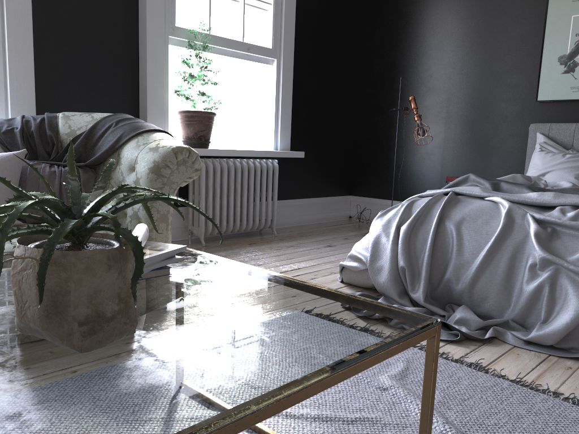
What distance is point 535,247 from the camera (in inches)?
104

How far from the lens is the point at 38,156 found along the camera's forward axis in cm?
317

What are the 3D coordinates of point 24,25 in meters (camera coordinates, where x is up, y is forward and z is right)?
(1.46, 3.62, -1.92)

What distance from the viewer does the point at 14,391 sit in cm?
77

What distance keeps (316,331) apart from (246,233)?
450 centimetres

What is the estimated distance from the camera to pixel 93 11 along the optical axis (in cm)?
410

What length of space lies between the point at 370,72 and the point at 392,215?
3.76 m

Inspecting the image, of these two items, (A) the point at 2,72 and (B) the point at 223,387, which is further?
(A) the point at 2,72

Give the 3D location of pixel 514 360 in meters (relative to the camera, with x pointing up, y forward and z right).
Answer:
(-0.63, 2.38, 1.07)

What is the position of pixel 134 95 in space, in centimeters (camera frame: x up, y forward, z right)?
(117, 446, -138)

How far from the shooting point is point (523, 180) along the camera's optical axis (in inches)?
153

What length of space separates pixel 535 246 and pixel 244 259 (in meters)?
2.34

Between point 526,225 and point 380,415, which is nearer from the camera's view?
point 380,415

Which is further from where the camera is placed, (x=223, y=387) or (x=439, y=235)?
(x=439, y=235)

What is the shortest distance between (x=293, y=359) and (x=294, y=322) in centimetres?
20

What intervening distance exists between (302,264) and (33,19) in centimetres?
280

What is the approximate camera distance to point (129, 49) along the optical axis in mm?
4364

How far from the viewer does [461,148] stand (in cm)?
581

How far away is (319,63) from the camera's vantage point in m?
6.15

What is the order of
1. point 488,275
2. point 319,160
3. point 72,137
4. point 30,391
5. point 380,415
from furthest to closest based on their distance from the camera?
point 319,160, point 72,137, point 488,275, point 380,415, point 30,391

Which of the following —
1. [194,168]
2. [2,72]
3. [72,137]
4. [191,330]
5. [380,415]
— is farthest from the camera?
[2,72]

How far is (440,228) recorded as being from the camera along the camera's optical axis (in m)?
3.09

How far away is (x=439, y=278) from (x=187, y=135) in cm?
276
